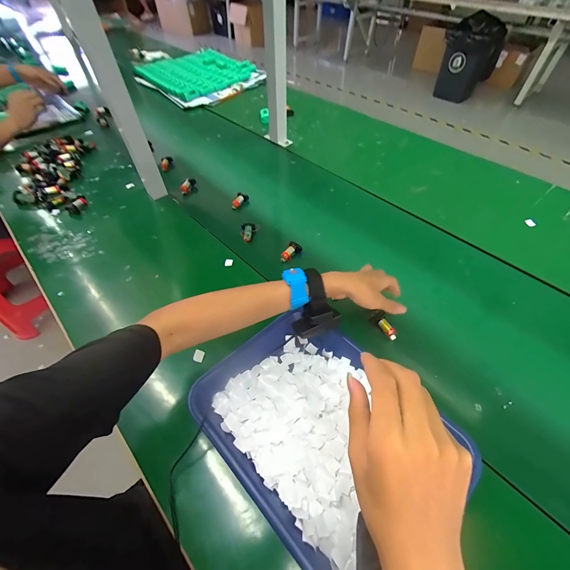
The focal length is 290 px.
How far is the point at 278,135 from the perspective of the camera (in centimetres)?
93.5

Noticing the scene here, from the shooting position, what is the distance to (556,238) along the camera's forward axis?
675 mm

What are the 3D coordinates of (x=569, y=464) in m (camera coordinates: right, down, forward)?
(0.389, 0.246, 0.401)

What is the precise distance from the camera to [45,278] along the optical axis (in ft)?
1.907

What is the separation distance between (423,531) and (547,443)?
36.7 cm

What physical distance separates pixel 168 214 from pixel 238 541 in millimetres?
657

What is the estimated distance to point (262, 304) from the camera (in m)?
0.393

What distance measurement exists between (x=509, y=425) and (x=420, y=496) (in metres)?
0.347

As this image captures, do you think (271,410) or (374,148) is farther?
(374,148)

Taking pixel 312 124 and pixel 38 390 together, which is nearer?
pixel 38 390

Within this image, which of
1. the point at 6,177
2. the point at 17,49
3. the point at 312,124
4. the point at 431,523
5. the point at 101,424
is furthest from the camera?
the point at 17,49

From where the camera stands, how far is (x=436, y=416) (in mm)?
206

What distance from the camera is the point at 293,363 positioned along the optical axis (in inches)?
18.91

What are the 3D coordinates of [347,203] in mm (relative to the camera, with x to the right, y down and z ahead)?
(166, -217, 776)

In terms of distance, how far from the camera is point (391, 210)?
72.1 centimetres

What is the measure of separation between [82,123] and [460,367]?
1317mm

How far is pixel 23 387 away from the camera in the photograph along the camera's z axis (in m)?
0.271

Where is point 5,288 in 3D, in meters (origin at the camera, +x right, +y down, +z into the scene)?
(-1.364, 0.015, 1.431)

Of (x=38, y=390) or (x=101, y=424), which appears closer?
(x=38, y=390)

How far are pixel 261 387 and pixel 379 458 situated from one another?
281mm

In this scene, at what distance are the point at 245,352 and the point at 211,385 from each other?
70mm

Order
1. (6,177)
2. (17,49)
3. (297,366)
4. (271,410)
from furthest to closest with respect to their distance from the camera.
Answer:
(17,49)
(6,177)
(297,366)
(271,410)

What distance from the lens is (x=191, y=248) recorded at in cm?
65.6
